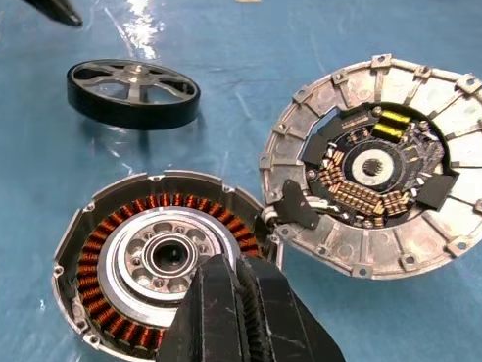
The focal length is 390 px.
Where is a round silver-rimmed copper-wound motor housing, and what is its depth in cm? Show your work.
Location: (392, 144)
Opposite edges: (382, 55), (382, 279)
Size in the image = 279 - 55 = 224 px
Physical size ≈ 9.4 cm
Depth = focal length * physical size / size in the image = 390 * 9.4 / 224 = 16.4 cm
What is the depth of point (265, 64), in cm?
31.3
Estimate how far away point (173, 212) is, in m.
0.178
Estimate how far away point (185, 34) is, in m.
0.343
